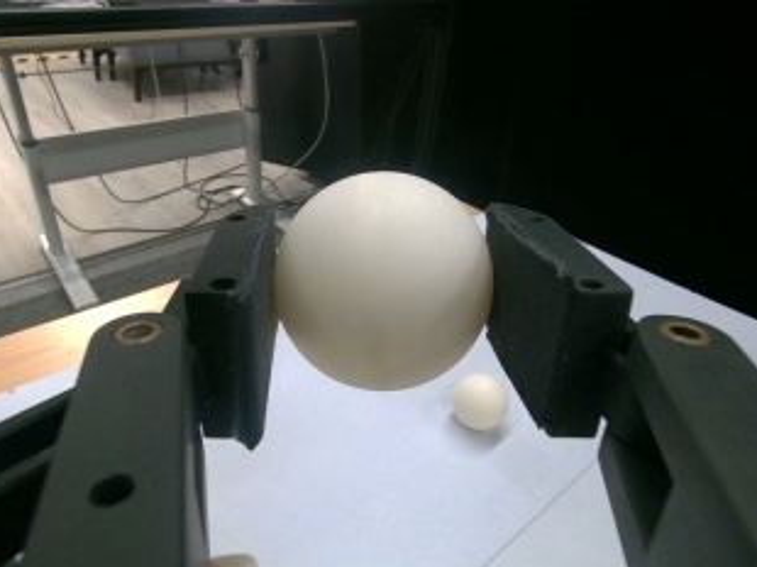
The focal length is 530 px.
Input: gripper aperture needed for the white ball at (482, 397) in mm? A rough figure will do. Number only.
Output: 35
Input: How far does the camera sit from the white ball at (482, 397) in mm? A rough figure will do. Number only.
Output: 367
